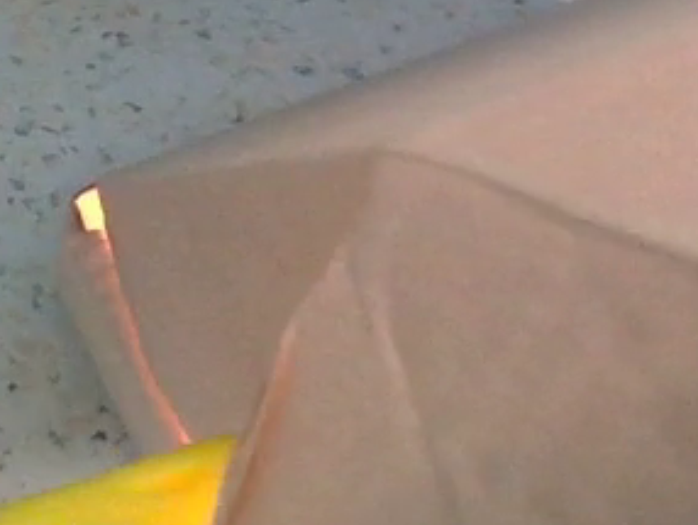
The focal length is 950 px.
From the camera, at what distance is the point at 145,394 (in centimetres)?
18.9

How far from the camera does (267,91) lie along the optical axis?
0.711 feet

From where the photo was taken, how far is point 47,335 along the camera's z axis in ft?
0.638

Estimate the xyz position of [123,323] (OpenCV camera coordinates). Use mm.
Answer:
(-42, 11, 189)

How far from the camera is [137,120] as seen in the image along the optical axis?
206mm

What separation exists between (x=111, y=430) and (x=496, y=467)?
0.446ft

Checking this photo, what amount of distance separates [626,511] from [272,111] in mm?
162

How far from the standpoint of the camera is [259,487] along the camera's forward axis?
86mm

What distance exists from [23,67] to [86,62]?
0.040 ft

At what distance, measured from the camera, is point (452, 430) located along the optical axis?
0.075 m

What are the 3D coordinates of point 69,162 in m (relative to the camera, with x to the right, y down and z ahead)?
(-0.056, -0.021, 0.201)

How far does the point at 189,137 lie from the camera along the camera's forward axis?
0.209 metres

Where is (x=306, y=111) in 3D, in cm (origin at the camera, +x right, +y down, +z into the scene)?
(-0.9, -3.2, 20.1)

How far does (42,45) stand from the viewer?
0.666ft

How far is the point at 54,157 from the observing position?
0.200 metres
